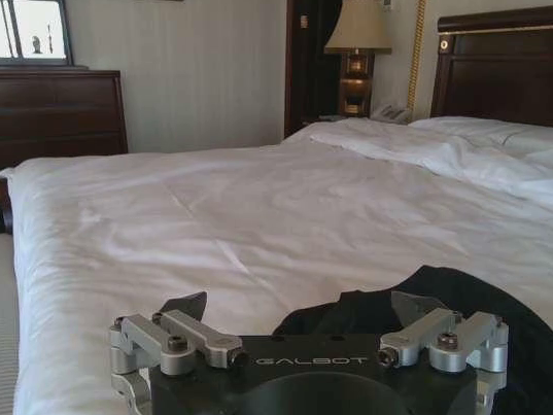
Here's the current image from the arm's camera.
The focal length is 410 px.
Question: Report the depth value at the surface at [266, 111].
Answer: 12.4 ft.

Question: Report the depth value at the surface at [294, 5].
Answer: 11.4 ft.

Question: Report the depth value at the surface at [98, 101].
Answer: 8.7 ft.

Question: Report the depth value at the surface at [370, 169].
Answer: 4.2 ft.

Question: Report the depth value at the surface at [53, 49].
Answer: 9.2 ft.

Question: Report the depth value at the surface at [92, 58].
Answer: 9.7 ft.

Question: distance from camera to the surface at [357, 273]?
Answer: 2.2 ft.

